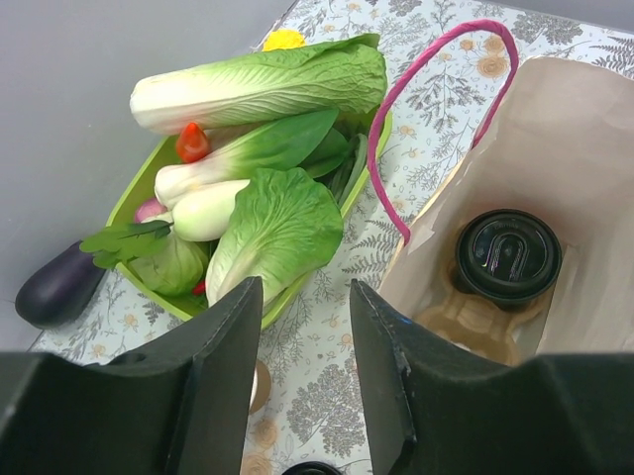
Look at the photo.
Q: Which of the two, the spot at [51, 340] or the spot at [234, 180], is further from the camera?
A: The spot at [51, 340]
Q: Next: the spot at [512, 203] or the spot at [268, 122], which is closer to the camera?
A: The spot at [512, 203]
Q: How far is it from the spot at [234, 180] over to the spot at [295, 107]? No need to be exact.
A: 4 in
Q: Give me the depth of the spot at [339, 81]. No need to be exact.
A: 17 in
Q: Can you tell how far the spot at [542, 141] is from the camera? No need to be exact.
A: 11 in
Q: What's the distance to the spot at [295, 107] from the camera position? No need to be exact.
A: 17 in
